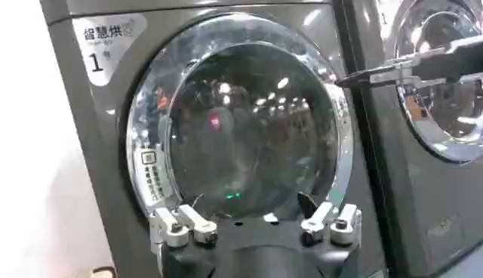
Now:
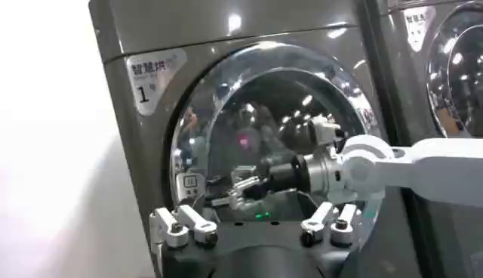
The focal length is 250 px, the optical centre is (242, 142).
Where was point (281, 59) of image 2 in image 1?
[251, 32]
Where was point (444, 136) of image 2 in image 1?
[410, 120]
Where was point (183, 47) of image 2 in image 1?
[142, 12]
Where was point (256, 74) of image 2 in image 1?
[223, 47]
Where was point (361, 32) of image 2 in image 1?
[333, 11]
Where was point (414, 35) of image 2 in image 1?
[385, 18]
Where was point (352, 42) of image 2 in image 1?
[323, 20]
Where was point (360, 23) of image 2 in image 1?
[332, 2]
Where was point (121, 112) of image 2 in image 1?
[70, 83]
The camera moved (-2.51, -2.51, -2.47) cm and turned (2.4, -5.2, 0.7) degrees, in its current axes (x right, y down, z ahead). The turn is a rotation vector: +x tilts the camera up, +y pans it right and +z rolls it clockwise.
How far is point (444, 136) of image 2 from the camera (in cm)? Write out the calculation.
Match in image 1: (410, 120)
Lens distortion: small
With the camera's turn undone = (410, 120) rotated by (-2.4, 5.2, -0.7) degrees = (444, 127)
Parallax in y = 127 - 136 = -9 px, too small to triangulate
Depth by eye ≈ 73.1 cm
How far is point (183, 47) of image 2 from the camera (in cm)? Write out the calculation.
Match in image 1: (142, 12)
Lens distortion: small
With the camera's turn undone = (142, 12) rotated by (-2.4, 5.2, -0.7) degrees = (168, 30)
Parallax in y = 30 - 47 = -17 px
Pixels from centre = 30 - 142 = -112 px
Depth = (focal length · move down - pixels from centre · move ahead) / parallax = (250 · (-2.51) - (-112) · (-2.47)) / (-17) = (-627.5 - 276.64) / (-17) = -904.14 / (-17) = 53.2 cm
